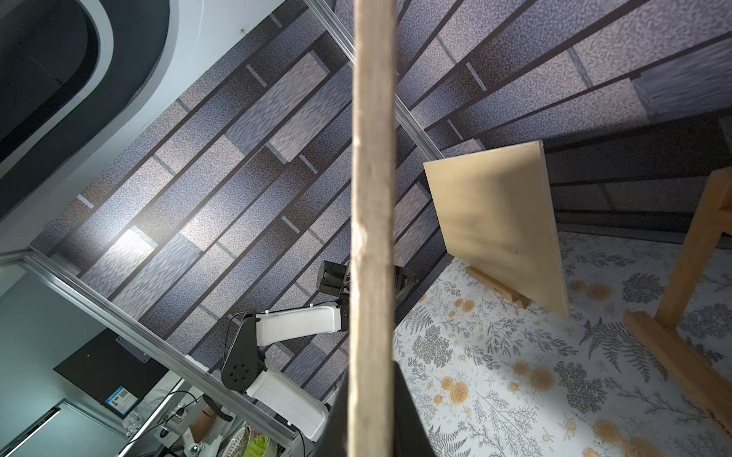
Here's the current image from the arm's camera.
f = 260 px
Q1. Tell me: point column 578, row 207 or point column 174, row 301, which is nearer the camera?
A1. Point column 578, row 207

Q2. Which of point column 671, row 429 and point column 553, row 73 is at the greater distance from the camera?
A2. Point column 553, row 73

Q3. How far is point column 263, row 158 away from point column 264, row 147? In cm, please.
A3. 3.1 cm

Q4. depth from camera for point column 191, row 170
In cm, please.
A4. 71.9 cm

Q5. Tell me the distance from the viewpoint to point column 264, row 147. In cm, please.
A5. 76.4 cm

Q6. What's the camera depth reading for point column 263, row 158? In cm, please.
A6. 76.6 cm

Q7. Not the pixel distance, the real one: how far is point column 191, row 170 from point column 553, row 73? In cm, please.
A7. 87.2 cm

